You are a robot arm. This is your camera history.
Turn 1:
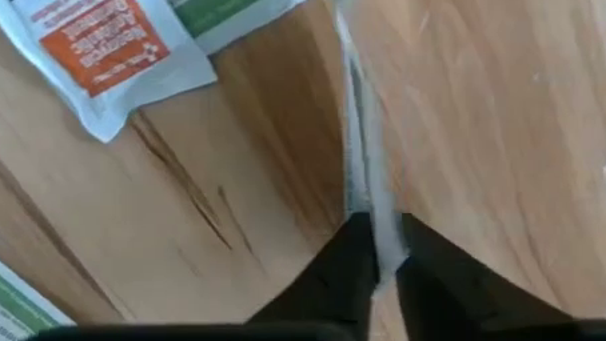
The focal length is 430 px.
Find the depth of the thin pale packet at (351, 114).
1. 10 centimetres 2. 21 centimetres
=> 1
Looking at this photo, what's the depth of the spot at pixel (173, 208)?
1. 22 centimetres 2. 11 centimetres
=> 2
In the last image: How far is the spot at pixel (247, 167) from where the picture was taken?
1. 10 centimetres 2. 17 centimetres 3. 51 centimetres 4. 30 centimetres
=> 1
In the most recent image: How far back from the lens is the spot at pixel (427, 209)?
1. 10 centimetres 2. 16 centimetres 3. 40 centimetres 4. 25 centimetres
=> 1
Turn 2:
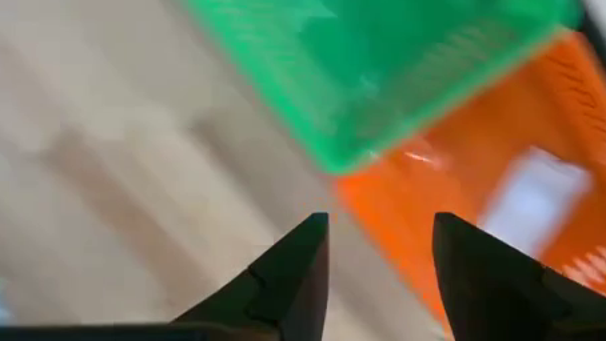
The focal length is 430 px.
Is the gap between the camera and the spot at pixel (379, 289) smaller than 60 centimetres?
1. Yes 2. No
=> 1
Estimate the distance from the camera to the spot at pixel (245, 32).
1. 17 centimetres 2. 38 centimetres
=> 1
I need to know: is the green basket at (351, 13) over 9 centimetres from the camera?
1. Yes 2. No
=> 1
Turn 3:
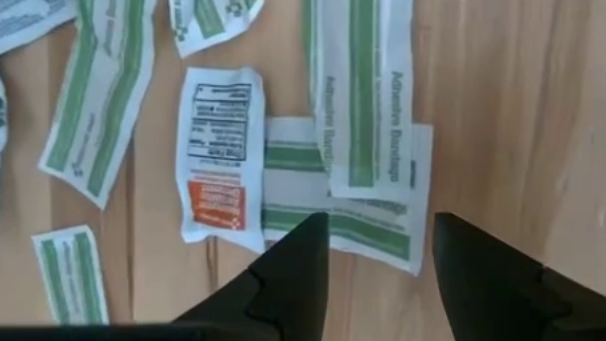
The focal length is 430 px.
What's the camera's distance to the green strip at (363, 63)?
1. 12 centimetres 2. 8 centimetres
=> 1
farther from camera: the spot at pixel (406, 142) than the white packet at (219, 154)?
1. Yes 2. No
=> 2
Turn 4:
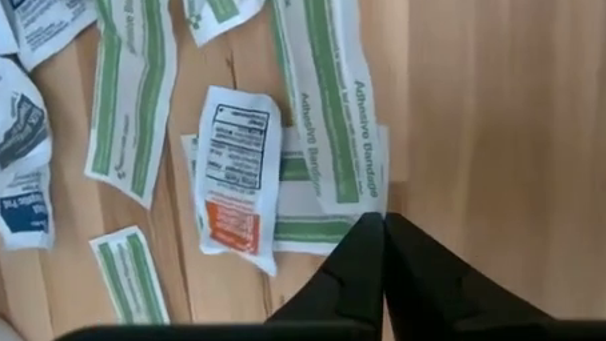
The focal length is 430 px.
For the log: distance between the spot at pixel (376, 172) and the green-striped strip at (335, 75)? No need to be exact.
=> 3 centimetres
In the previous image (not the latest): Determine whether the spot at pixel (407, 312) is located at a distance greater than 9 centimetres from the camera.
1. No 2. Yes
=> 2
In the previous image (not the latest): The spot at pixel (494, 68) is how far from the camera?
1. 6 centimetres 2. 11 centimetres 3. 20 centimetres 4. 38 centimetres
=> 2
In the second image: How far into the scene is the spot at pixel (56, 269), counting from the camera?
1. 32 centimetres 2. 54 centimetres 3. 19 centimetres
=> 1
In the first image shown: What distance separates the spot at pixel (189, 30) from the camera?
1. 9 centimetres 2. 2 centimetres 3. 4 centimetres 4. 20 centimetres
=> 1
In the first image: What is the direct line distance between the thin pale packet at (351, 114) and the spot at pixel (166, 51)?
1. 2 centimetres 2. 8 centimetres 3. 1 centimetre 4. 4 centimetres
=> 4
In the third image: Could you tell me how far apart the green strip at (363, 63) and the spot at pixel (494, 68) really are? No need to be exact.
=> 4 centimetres
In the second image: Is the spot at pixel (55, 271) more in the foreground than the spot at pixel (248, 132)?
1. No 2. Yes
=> 1
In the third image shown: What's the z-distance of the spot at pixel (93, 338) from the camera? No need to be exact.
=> 4 centimetres
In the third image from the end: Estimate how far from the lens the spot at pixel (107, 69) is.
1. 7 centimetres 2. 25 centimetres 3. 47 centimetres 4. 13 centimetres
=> 2
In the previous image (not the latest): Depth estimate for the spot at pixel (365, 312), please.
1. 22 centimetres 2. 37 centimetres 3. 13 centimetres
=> 3
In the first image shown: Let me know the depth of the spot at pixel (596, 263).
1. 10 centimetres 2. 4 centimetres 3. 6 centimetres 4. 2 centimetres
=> 1
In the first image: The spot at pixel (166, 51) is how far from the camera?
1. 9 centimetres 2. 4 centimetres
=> 1
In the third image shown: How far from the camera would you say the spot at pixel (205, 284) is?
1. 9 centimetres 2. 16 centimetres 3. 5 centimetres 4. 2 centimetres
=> 2
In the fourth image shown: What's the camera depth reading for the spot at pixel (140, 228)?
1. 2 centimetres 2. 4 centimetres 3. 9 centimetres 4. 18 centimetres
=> 4
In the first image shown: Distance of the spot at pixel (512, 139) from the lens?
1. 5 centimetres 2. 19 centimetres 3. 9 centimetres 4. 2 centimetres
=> 3
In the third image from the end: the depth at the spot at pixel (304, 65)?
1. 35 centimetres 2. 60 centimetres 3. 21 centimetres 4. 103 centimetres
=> 3
